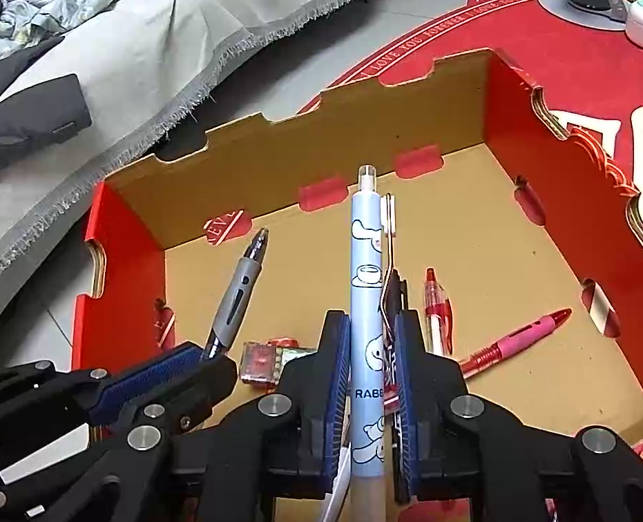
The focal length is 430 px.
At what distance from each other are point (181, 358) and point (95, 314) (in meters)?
0.085

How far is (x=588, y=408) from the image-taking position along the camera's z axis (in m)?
0.191

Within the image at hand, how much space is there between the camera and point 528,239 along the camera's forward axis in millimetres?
257

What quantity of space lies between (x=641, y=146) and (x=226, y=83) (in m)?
1.228

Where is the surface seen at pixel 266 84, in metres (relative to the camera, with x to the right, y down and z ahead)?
(-0.177, -0.527, 1.204)

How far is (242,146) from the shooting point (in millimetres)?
271

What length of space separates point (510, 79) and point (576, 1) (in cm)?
34.1

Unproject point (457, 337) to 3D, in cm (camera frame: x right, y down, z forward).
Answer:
(7.8, 4.6, 23.7)

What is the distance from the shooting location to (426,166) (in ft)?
1.015

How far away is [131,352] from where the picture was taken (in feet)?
0.768

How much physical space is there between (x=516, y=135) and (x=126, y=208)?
0.275 metres

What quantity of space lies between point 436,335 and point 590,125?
23.6 cm

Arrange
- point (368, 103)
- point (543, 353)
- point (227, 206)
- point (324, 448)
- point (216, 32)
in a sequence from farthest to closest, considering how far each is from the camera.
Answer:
point (216, 32) > point (227, 206) > point (368, 103) > point (543, 353) > point (324, 448)

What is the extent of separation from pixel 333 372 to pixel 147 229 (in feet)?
0.839

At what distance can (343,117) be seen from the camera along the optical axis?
268 millimetres

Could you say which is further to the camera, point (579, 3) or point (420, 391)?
point (579, 3)

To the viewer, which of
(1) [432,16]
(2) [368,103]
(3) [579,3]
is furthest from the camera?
(1) [432,16]

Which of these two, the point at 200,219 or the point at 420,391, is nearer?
the point at 420,391

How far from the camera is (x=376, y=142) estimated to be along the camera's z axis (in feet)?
0.951

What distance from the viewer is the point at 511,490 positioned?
0.188 feet

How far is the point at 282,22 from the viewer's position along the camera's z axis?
1013 millimetres

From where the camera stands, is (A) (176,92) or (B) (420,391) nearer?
(B) (420,391)

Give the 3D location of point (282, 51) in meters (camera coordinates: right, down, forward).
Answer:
(-0.145, -0.694, 1.300)
